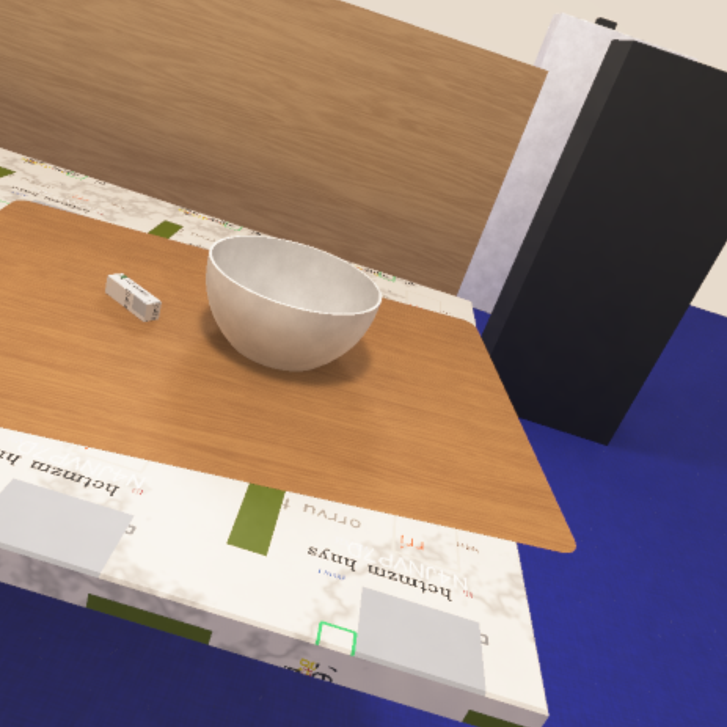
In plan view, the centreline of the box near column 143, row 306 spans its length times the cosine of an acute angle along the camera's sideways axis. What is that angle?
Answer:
about 37 degrees
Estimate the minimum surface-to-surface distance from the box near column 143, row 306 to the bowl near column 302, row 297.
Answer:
about 44 mm
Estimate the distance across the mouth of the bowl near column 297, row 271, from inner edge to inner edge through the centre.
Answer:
about 165 mm
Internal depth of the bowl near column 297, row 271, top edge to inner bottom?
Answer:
about 78 mm
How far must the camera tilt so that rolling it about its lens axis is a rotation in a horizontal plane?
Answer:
about 64 degrees
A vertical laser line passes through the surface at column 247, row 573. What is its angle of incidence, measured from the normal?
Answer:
about 0 degrees
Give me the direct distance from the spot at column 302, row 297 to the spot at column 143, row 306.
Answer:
about 174 mm
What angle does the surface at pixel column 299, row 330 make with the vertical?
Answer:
about 9 degrees
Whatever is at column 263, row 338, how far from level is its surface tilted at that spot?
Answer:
about 69 degrees
